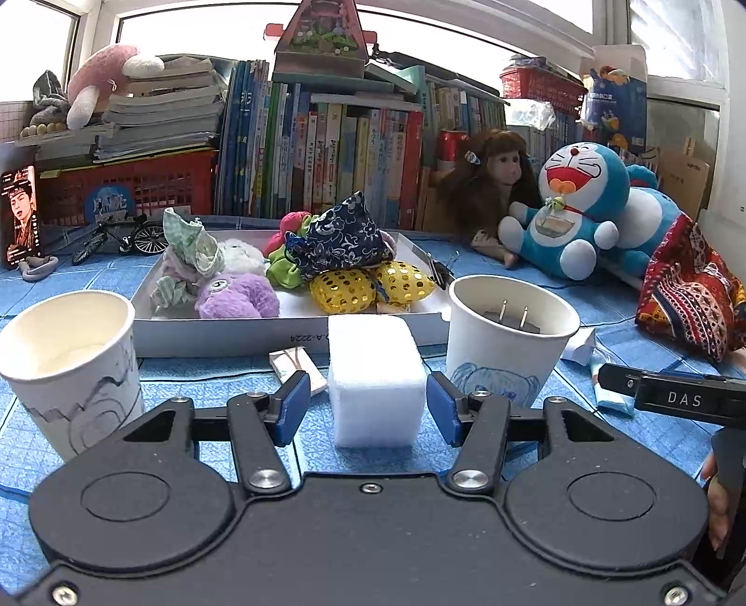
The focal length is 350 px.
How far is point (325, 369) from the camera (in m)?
0.24
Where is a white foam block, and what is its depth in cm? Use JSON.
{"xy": [376, 373], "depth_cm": 16.6}
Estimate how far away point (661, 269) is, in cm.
37.2
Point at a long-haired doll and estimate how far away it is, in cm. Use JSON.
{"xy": [493, 173], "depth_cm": 55.2}
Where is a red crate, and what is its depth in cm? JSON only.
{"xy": [521, 83], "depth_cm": 64.0}
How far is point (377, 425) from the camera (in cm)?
17.6
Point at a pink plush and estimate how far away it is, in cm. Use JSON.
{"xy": [291, 222], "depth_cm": 37.1}
